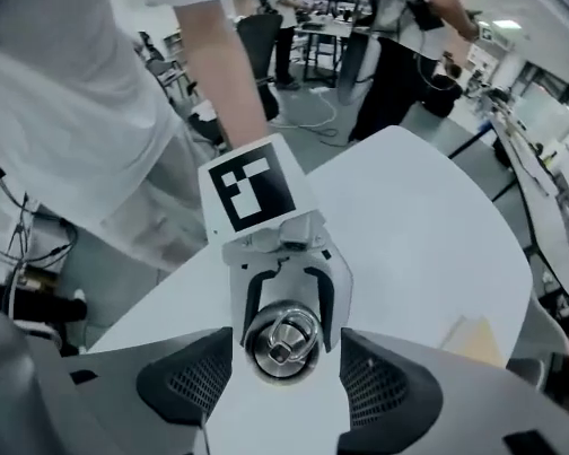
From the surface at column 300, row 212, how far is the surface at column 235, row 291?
About 9.6 centimeters.
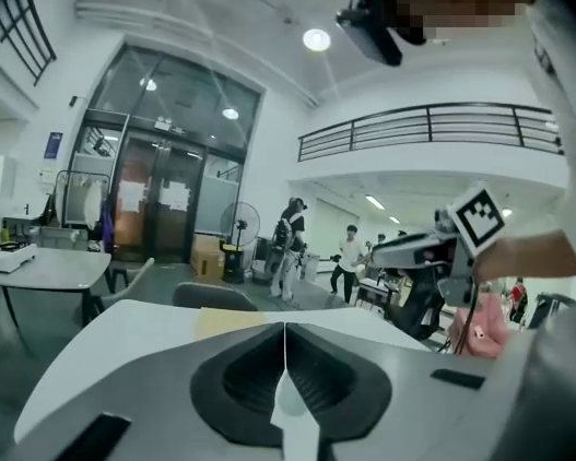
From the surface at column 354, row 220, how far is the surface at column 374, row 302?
About 338.8 centimeters.
